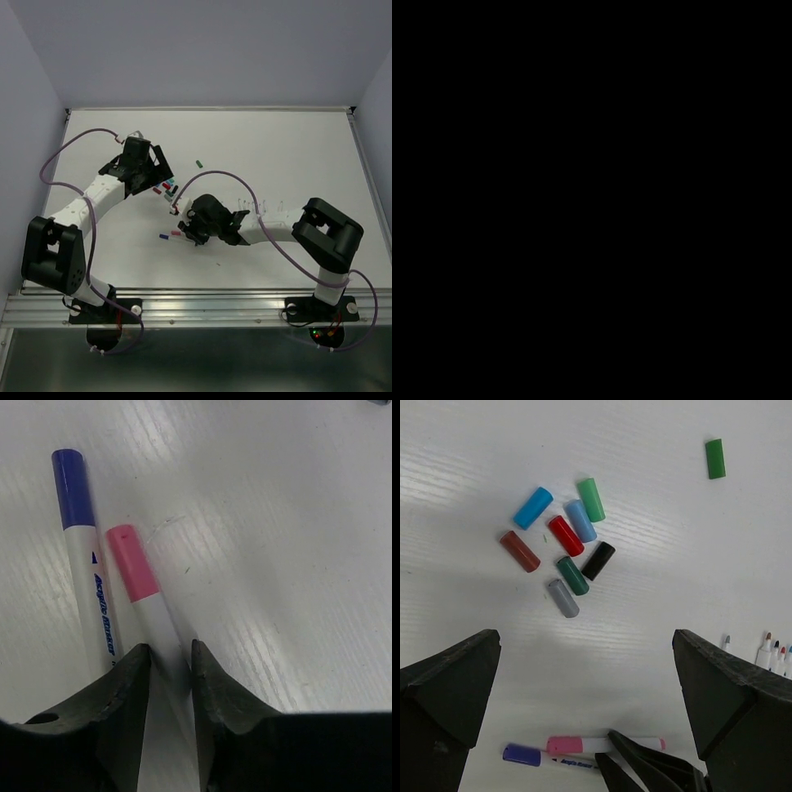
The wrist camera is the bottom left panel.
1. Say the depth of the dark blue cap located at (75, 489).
Depth: 0.136 m.
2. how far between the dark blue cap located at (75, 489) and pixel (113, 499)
That's roughly 0.016 m.
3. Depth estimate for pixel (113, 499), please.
It's about 0.145 m away.
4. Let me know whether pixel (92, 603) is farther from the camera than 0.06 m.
yes
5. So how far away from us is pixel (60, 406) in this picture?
About 0.142 m.
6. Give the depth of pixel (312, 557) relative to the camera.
I'd say 0.151 m.
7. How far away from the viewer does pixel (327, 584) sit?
Its depth is about 0.152 m.
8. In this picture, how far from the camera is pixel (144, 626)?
I'd estimate 0.147 m.
